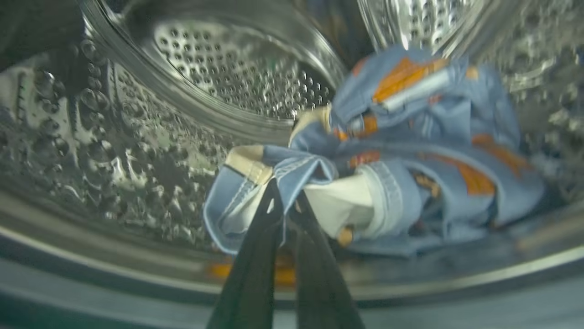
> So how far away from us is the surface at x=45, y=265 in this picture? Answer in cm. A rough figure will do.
11cm
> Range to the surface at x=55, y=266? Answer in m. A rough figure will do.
0.11m
